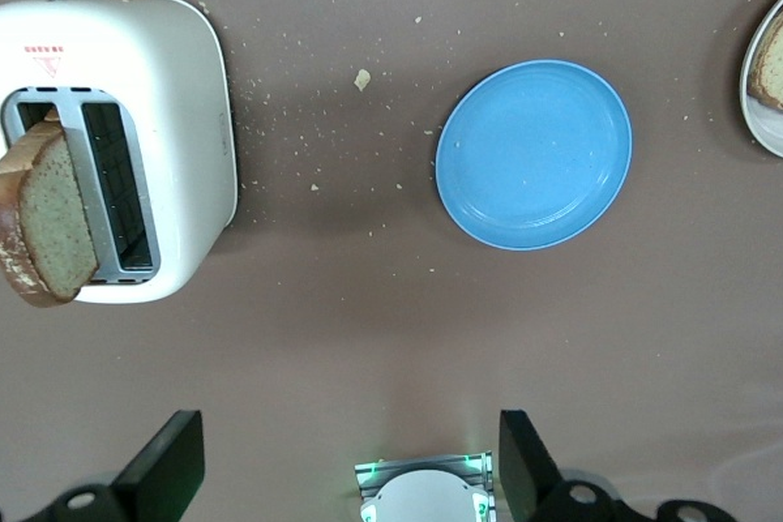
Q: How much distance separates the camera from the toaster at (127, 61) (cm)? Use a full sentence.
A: The distance from the camera to the toaster at (127, 61) is 32.3 centimeters.
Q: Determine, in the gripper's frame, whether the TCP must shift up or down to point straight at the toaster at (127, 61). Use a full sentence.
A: For pointing at the toaster at (127, 61), the required vertical shift in the gripper's own frame is up.
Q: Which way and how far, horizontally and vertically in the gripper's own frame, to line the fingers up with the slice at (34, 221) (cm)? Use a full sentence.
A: The alignment correction needed for the slice at (34, 221) in the gripper's frame is 20.4 centimeters left and 5.5 centimeters up.
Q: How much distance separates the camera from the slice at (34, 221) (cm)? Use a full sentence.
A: The distance from the camera to the slice at (34, 221) is 30.5 centimeters.
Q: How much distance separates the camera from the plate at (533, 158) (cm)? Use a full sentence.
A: The distance from the camera to the plate at (533, 158) is 52.2 centimeters.
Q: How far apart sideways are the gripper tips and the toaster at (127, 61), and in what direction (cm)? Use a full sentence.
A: With respect to the gripper tips, the lateral displacement of the toaster at (127, 61) is 15.6 centimeters left.
